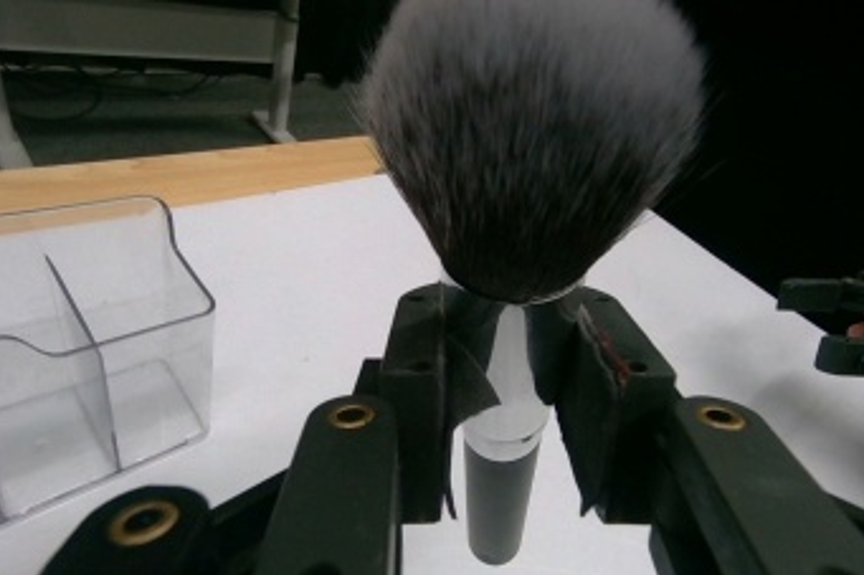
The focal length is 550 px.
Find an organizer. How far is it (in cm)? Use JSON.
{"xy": [62, 302], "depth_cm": 21.5}
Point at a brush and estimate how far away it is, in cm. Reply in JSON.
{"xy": [533, 102], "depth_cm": 6.4}
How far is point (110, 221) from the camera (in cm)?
22.2
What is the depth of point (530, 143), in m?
0.065
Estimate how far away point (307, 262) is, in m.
0.384
